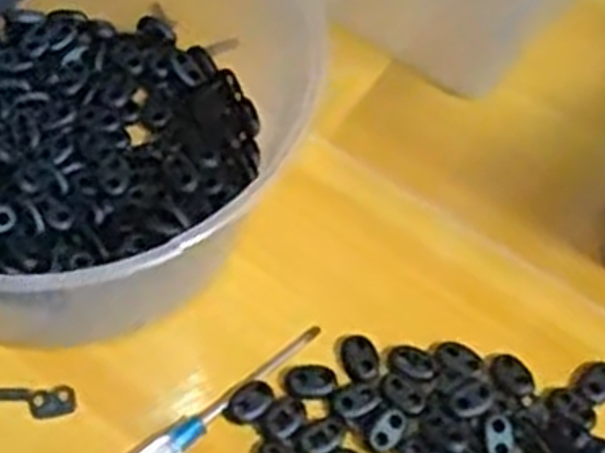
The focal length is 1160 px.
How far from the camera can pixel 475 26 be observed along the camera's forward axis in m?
0.61

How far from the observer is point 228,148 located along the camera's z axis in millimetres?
543

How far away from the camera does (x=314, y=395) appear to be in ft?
1.62

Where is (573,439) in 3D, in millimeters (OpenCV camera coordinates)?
(111, 88, 487)

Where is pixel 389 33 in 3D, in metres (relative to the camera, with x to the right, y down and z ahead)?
(0.044, -0.100, 0.605)

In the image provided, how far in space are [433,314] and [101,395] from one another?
0.494ft

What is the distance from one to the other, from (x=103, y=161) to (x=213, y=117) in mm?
58

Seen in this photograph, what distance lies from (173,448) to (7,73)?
0.20 meters

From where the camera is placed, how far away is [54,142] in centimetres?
53.6

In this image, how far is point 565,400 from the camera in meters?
0.50

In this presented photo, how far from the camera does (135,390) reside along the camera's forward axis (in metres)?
0.49

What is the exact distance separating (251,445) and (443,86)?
0.22m

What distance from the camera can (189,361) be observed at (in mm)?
494

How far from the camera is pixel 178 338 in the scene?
1.642ft

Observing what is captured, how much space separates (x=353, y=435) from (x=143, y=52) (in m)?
0.22

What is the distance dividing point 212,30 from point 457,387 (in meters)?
0.23

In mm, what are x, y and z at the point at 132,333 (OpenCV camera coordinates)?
(-74, 46, 499)

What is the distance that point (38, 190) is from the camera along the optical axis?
20.07 inches
